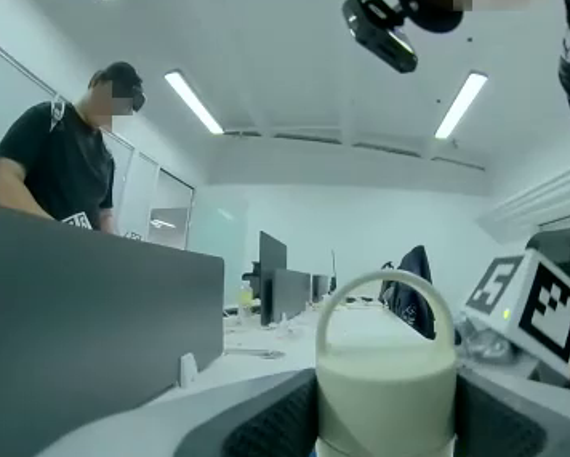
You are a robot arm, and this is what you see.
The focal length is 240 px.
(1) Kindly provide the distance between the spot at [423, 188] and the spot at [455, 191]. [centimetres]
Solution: Approximately 60 cm.
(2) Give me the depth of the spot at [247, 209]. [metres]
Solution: I'd estimate 4.07 m.
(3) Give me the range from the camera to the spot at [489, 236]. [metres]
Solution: Roughly 3.05 m from the viewpoint.
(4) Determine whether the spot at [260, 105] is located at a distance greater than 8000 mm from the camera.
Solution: No.
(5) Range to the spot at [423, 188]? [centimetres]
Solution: Somewhere near 355 cm.
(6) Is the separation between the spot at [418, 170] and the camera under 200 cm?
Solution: No.
